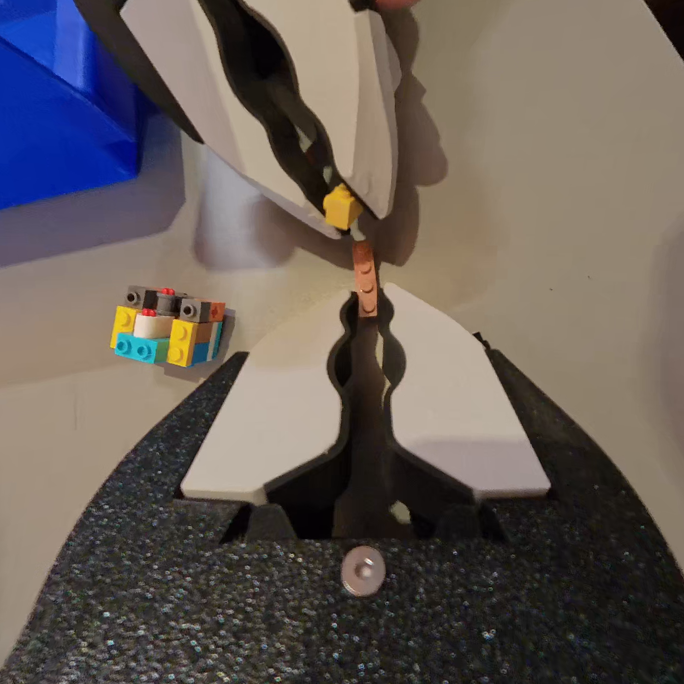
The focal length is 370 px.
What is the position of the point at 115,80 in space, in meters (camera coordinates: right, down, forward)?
(-0.090, -0.107, 0.150)

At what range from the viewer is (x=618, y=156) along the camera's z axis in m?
0.143

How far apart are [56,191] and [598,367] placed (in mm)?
251

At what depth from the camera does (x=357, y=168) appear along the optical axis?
0.362ft

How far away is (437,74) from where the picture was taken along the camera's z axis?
167 mm

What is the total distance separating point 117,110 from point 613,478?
19.5 cm

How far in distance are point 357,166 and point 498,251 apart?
0.234 ft

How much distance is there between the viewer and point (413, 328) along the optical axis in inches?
4.00

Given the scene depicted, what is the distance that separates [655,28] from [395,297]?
18.5cm

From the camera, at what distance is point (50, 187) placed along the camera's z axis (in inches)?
7.11

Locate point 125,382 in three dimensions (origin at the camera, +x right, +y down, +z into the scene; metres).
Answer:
(-0.090, 0.015, 0.165)

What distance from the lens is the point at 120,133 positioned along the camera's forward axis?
5.97 inches

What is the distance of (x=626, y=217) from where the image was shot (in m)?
0.138

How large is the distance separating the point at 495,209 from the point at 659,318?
7.4cm

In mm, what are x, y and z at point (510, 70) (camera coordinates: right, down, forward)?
(80, -129, 160)

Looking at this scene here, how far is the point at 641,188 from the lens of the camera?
0.456 feet

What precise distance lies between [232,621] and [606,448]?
131 millimetres

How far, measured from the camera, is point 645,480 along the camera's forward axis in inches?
4.78
